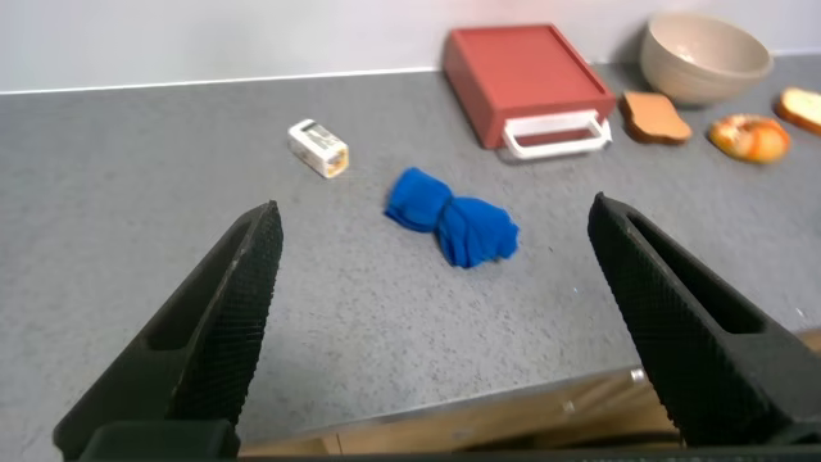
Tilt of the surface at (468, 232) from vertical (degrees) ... 45
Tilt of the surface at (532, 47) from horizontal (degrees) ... 0
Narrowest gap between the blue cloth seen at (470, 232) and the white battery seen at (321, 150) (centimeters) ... 9
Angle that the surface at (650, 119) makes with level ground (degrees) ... 0
